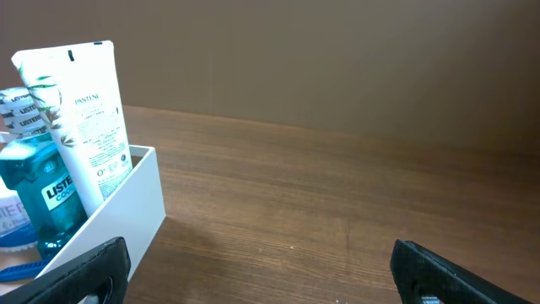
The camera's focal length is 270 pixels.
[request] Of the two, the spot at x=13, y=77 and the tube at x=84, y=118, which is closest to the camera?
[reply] Pretty sure it's the tube at x=84, y=118.
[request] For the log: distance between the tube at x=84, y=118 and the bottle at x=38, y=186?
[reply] About 7 centimetres, straight-line.
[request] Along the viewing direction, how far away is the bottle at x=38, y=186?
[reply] Somewhere near 23 centimetres.
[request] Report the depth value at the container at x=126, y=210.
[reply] I'd estimate 25 centimetres.
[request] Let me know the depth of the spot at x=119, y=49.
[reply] Somewhere near 59 centimetres.
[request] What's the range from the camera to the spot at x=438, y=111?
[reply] The camera is 55 centimetres from the spot at x=438, y=111.
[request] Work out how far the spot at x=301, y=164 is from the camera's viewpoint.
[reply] Roughly 49 centimetres from the viewpoint.
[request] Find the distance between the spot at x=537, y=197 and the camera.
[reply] 45 centimetres from the camera.
